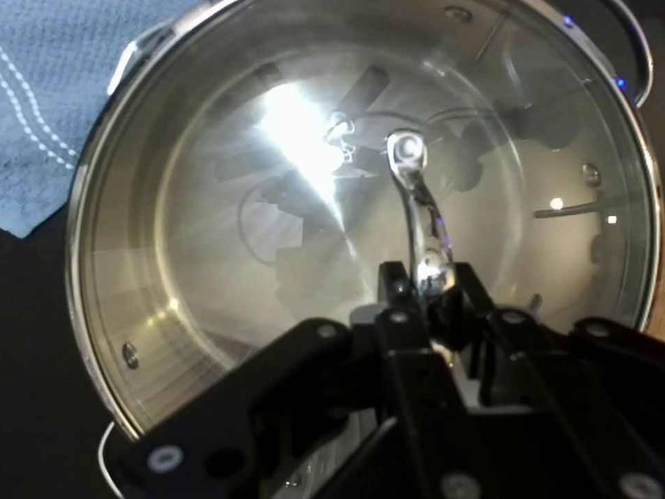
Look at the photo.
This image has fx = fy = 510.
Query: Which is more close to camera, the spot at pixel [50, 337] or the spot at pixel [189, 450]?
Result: the spot at pixel [189, 450]
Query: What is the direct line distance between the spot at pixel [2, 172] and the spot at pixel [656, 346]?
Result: 12.2 in
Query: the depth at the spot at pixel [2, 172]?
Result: 11.1 in
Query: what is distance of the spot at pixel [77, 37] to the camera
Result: 10.8 in
